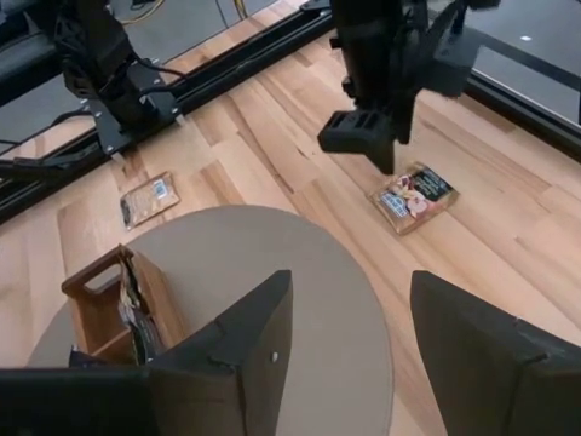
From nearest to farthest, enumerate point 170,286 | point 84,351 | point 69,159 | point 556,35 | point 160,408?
point 160,408
point 84,351
point 170,286
point 69,159
point 556,35

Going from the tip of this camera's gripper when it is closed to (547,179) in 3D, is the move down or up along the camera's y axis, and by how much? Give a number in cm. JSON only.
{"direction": "up", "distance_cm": 5.7}

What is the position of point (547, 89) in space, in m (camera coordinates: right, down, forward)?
(1.062, -0.532, 1.534)

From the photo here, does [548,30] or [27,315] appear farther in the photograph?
[548,30]

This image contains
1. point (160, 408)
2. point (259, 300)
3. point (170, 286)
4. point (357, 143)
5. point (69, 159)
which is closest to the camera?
point (160, 408)

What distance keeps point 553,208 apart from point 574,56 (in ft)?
5.669

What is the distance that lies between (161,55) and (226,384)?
2941 mm

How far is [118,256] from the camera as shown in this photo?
1.288 ft

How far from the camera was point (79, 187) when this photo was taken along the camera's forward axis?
596 millimetres

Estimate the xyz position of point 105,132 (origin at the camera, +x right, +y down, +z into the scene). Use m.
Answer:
(-0.277, -0.129, 0.610)

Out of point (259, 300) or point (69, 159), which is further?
point (69, 159)

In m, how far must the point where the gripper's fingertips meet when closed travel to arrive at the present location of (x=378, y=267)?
0.271

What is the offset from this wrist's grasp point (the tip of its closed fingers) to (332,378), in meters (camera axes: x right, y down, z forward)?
(0.017, 0.115, 0.216)

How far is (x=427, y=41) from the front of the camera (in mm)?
304

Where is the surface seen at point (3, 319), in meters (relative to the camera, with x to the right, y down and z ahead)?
(-0.340, 0.120, 0.485)

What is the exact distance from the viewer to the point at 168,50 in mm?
2649

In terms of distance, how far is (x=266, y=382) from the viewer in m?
0.073

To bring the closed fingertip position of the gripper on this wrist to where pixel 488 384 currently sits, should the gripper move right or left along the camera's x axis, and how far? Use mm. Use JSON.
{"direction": "right", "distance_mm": 16}

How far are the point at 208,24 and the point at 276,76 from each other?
95.54 inches

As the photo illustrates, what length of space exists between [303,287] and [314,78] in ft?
1.107

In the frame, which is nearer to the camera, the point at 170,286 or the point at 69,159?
the point at 170,286

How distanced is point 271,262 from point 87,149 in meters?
0.378

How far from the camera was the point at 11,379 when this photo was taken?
36 millimetres

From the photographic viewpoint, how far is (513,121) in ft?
1.363

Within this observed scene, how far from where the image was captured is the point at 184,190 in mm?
519

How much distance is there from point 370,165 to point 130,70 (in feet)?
1.404

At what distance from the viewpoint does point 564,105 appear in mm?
1456
